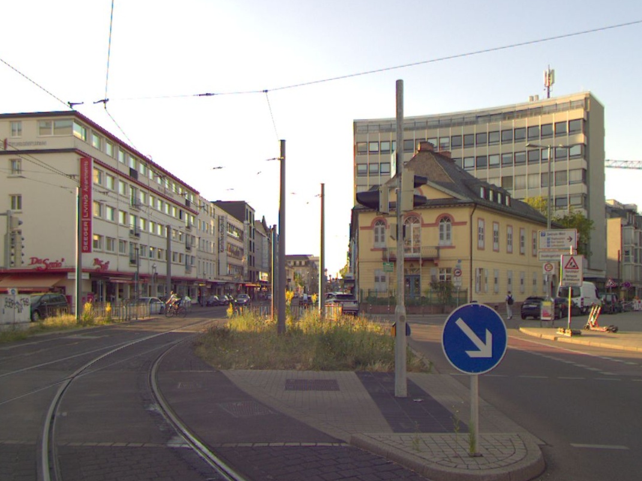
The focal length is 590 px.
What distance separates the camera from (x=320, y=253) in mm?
27740

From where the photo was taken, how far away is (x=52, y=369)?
11.3 metres

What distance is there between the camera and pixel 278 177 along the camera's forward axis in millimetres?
19945

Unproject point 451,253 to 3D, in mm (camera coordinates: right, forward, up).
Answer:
(10900, 51062, -1086)

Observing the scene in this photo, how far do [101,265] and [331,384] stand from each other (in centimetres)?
4249

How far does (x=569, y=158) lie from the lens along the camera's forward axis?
8359 centimetres

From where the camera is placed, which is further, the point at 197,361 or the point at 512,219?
the point at 512,219

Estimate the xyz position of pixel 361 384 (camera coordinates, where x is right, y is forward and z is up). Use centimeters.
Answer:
(65, 950, -223)

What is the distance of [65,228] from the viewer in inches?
1833

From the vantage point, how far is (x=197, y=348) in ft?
50.5

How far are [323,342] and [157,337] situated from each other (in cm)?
777

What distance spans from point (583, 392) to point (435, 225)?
42.7m

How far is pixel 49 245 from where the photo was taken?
46511mm

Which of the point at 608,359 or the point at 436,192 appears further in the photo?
the point at 436,192

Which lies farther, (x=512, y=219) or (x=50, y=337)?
(x=512, y=219)

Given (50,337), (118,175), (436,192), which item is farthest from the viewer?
(118,175)

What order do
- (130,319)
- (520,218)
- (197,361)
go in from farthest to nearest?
(520,218) > (130,319) > (197,361)

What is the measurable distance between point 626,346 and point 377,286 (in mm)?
33249

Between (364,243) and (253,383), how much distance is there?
44536mm

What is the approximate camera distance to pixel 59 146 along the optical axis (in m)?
47.1

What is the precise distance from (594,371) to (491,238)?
44354 millimetres

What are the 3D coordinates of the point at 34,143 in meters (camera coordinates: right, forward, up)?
(-23.43, 47.21, 7.62)

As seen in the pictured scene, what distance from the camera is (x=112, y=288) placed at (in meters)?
55.0
